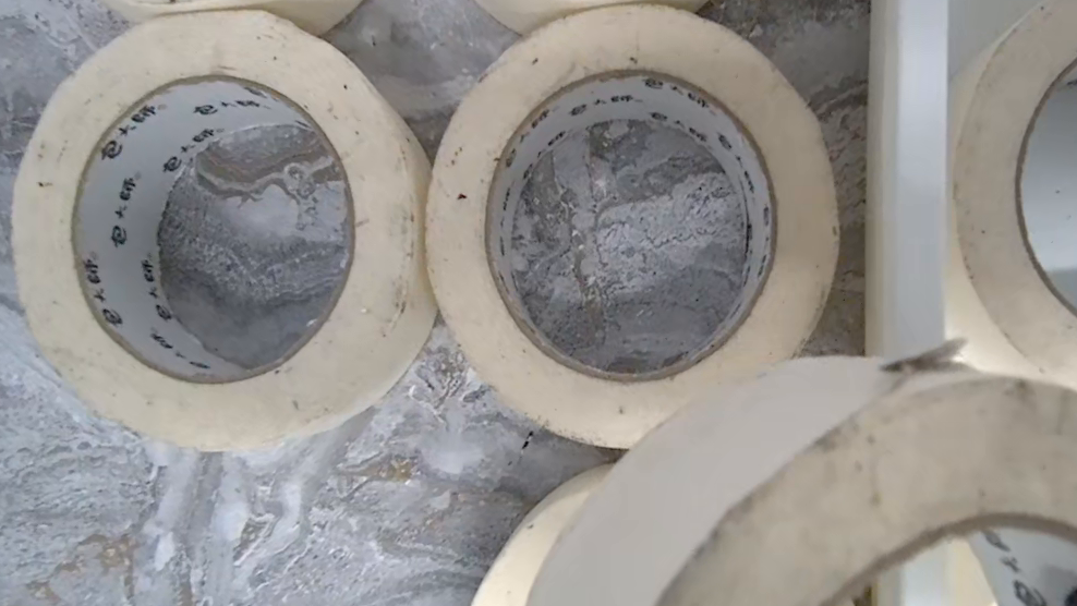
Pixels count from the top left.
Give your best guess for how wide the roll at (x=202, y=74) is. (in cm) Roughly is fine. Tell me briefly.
Around 12 cm, I'd say.
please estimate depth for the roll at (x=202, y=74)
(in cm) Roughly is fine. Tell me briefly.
Maybe 21 cm.
